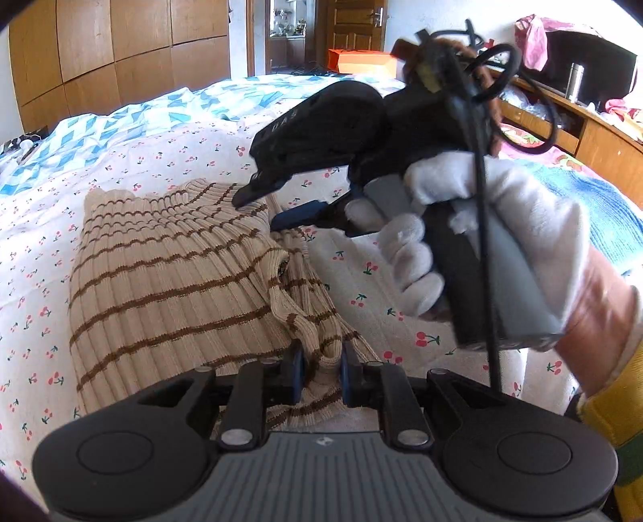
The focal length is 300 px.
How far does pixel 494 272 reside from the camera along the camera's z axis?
10.0 cm

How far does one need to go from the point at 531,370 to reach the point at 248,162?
39.8 centimetres

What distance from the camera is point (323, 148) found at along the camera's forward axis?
0.160m

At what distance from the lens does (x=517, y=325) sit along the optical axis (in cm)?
9.1

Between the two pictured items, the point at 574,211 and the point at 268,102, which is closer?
the point at 574,211

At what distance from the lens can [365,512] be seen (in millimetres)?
39

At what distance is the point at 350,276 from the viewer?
244mm

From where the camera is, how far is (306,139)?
156mm

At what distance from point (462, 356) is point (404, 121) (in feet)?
0.471

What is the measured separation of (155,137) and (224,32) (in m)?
1.882

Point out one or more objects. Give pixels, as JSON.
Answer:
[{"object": "black cable", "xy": [488, 281]}]

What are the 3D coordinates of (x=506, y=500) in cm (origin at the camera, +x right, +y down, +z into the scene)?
(3.3, 4.0, 3.6)

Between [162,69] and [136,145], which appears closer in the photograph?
[136,145]

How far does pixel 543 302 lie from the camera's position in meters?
0.090

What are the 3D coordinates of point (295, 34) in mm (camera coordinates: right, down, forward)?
(-470, -4051, 3702)

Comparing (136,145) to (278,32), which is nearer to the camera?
(136,145)

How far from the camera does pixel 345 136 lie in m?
0.151

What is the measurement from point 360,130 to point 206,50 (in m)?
2.244
